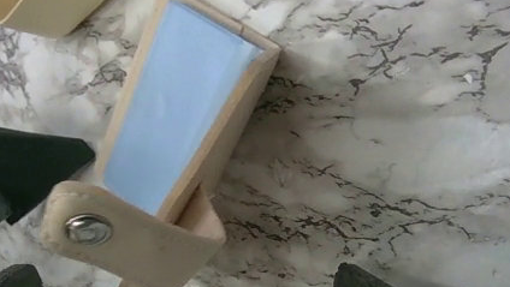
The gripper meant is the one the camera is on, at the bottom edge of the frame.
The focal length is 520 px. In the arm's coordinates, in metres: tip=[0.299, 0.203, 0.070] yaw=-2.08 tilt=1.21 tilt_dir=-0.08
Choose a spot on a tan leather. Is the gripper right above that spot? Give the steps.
Tan leather: at (156, 252)
Where the gripper would land: (185, 274)
Gap right in the picture ~ 0.010 m, ignoring height (the point only appears left of the landing spot because of the viewpoint)
Gap up in the picture ~ 0.005 m
Picture right, in the arm's axes = (cos(yaw), sin(yaw)) = (cos(-2.08), sin(-2.08)) = (-0.487, -0.873)
Picture up, in the arm's axes = (-sin(yaw), cos(yaw)) = (0.873, -0.487)
Move = gap right * picture right + gap up * picture up = 0.010 * (-0.487, -0.873) + 0.005 * (0.873, -0.487) = (-0.001, -0.011) m
Goal = tip + move = (0.299, 0.203) + (-0.001, -0.011) = (0.298, 0.192) m
Distance to move = sqrt((-0.001)**2 + (-0.011)**2) = 0.011 m
Lined up (within 0.02 m)? 0.011 < 0.02, so yes
